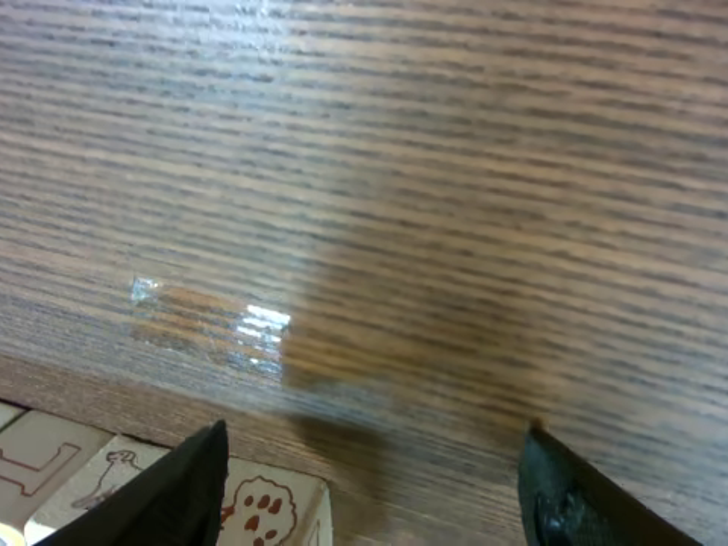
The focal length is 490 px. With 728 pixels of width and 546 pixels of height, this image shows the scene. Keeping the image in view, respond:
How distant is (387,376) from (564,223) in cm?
4.5

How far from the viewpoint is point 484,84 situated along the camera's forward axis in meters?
0.071

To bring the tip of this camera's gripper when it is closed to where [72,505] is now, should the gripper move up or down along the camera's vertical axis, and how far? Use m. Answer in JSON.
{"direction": "down", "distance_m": 0.018}

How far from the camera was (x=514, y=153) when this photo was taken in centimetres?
7.4

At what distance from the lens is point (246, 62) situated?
8.0cm

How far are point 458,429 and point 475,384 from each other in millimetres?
12

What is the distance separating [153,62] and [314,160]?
1.28 inches

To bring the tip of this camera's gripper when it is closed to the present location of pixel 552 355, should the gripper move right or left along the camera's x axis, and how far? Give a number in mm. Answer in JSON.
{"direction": "right", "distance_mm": 31}

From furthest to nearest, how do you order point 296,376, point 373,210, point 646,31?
point 296,376 > point 373,210 > point 646,31

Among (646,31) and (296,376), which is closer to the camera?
(646,31)

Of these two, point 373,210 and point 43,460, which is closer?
point 373,210

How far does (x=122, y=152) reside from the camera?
3.70 inches

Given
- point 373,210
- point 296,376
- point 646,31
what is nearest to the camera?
point 646,31

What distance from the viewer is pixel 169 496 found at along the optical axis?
70 millimetres

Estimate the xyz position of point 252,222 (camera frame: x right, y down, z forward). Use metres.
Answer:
(-0.021, -0.009, 0.092)

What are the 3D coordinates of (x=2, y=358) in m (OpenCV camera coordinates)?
(-0.097, 0.023, 0.133)

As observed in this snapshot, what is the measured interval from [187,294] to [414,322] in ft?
0.160

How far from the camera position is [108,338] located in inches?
4.63

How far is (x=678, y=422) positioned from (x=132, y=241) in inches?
4.31

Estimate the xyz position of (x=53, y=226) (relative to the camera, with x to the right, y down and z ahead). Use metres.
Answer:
(-0.067, -0.010, 0.107)

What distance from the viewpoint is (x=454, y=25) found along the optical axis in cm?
6.9

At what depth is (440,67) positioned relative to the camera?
7.2cm

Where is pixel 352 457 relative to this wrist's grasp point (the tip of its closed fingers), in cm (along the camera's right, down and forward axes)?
(-0.4, 0.7, 1.6)

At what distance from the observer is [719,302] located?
0.074 metres

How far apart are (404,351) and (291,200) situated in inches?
1.38

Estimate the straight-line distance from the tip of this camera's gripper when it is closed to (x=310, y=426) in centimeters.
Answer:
2.1

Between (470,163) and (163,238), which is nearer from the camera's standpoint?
(470,163)
